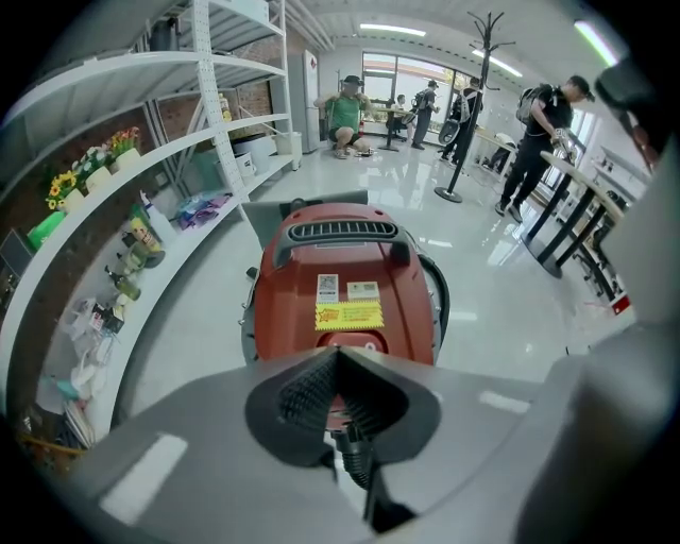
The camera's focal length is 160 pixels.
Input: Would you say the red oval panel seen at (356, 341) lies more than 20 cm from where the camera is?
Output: Nope.
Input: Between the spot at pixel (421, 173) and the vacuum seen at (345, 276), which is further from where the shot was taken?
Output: The spot at pixel (421, 173).
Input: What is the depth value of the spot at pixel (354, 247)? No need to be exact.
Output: 17 cm.
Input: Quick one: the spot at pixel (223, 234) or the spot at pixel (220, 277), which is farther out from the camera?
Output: The spot at pixel (223, 234).
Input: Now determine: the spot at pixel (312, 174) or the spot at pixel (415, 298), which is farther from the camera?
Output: The spot at pixel (312, 174).
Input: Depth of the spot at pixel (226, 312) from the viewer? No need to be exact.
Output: 55 cm.
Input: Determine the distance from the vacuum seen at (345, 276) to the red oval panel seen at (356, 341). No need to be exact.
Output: 6 cm.
